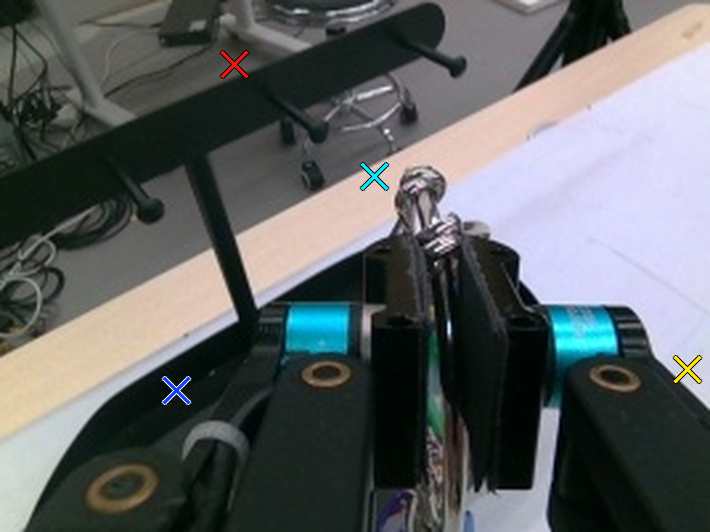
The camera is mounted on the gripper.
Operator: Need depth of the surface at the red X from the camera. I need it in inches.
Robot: 78.8 inches
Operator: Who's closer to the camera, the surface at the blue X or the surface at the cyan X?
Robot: The surface at the blue X
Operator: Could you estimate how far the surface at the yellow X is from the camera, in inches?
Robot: 13.1 inches
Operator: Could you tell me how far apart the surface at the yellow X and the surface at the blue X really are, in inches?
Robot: 12.0 inches
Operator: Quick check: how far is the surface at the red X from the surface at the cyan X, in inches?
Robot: 65.8 inches
